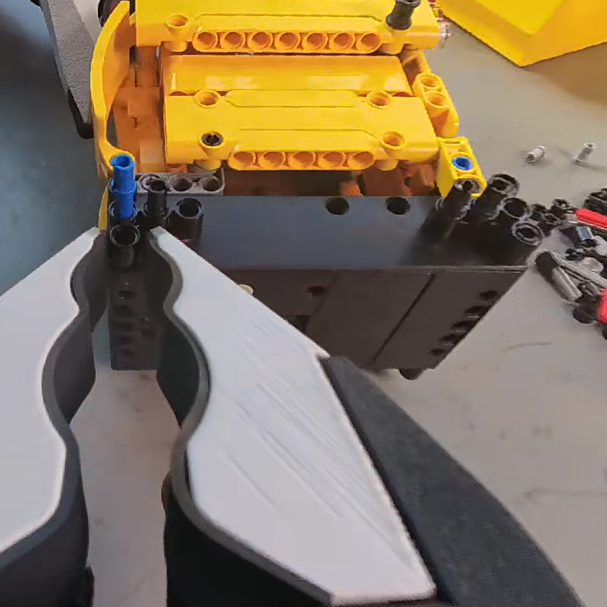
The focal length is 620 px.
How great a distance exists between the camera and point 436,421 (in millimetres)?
226

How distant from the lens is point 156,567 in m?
0.167

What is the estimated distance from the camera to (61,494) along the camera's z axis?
0.068m

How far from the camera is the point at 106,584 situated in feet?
0.526

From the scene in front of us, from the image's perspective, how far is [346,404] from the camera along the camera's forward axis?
0.302 ft
